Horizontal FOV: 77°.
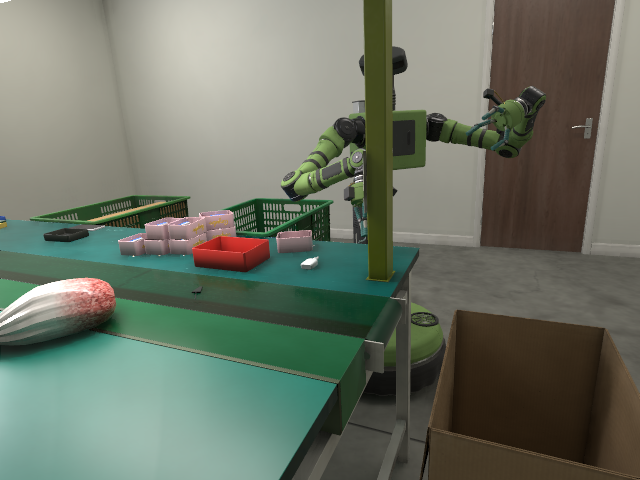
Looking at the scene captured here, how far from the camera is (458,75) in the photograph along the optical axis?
3324 millimetres

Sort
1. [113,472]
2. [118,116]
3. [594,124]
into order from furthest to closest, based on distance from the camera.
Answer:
[118,116] > [594,124] > [113,472]

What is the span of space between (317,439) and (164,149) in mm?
4708

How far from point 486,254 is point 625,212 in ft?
3.48

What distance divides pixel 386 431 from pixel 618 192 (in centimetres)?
281.8

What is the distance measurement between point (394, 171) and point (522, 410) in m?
2.81

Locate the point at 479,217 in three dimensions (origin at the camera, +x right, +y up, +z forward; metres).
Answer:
(1.415, 0.200, 3.556)

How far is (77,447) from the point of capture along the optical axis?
530 mm

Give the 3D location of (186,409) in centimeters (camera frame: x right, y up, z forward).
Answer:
(-19.7, -25.0, 59.1)

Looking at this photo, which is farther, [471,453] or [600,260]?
[600,260]

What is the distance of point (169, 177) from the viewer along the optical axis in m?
4.85

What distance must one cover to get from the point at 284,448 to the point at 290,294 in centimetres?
49.0

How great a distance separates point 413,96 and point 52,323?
10.980 feet

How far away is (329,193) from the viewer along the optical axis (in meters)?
4.08

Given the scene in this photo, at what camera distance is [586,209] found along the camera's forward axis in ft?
10.59

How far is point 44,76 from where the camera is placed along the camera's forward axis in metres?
4.00

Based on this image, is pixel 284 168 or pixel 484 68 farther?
pixel 284 168

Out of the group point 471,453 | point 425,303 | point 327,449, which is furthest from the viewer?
point 425,303

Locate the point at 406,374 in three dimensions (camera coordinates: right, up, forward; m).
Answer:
(0.279, -0.433, 1.291)

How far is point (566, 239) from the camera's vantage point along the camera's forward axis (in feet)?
10.97

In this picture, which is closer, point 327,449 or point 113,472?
point 113,472

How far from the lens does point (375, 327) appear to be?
31.72 inches

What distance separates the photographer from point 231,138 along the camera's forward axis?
435.2 centimetres
